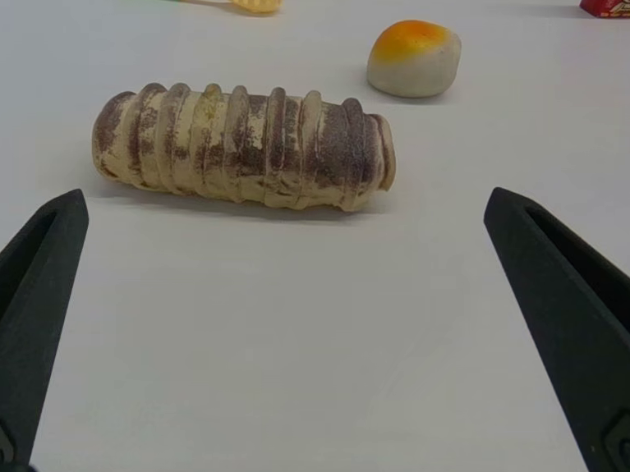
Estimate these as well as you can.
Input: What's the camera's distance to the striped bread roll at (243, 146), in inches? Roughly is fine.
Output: 10 in.
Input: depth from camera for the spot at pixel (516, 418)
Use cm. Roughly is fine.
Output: Looks like 22 cm.
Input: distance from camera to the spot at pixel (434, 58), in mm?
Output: The camera is 383 mm from the spot at pixel (434, 58).
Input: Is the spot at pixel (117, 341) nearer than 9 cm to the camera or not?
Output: No
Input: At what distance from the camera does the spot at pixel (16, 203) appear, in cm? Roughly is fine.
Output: Maybe 28 cm.
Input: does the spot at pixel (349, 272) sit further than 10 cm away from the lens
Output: Yes
